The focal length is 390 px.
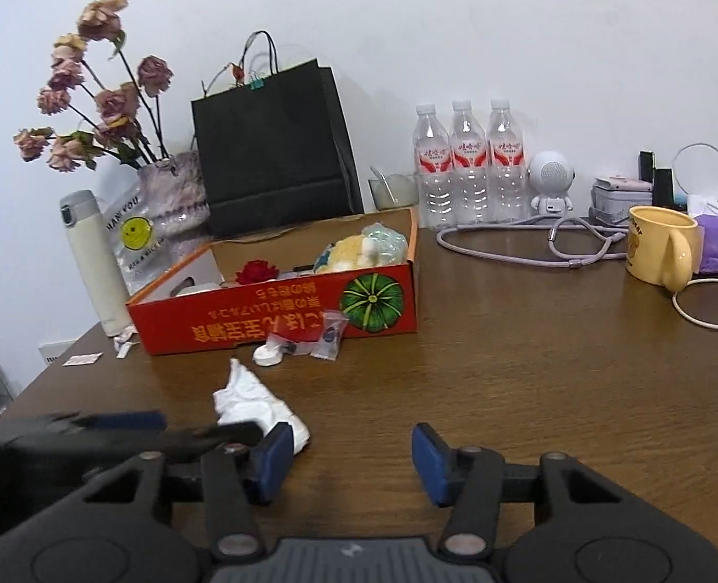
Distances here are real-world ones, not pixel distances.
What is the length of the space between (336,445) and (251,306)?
0.177 meters

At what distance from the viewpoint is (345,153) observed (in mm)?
615

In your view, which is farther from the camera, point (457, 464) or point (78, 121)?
point (78, 121)

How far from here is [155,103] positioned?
57.6 centimetres

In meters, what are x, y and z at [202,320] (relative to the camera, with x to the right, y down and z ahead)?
(-0.164, 0.028, 0.383)

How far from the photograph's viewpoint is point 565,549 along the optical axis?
4.5 centimetres

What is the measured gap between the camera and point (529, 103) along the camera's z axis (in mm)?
585

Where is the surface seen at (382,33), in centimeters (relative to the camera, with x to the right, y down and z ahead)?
(4.2, -46.2, 57.6)

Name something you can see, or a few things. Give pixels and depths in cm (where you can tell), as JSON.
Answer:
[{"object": "tissue", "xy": [259, 407]}, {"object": "yellow mug", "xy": [659, 248], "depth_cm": 34.0}]

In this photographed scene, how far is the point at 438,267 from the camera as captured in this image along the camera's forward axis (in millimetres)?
509

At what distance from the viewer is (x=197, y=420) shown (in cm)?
29.1

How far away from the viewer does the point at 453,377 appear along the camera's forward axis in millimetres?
288

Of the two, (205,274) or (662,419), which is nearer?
(662,419)

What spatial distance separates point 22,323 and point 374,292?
143.0 centimetres

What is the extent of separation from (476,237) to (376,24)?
1.382ft

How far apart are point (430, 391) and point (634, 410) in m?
0.155

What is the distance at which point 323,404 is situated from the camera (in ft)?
0.938

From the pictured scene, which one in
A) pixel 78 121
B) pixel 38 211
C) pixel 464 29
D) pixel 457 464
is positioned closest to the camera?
pixel 457 464
